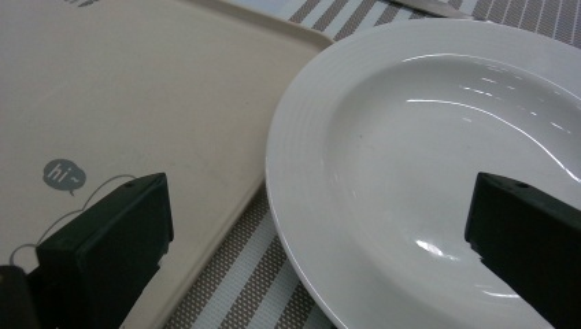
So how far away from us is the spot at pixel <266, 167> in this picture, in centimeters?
Approximately 15 centimeters
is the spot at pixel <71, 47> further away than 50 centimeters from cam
No
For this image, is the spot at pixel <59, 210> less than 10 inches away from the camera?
Yes
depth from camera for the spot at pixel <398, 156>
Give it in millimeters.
Approximately 177 millimeters
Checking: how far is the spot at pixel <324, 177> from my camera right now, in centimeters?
Approximately 15 centimeters
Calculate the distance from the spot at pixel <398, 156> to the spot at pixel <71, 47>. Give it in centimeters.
Approximately 27 centimeters
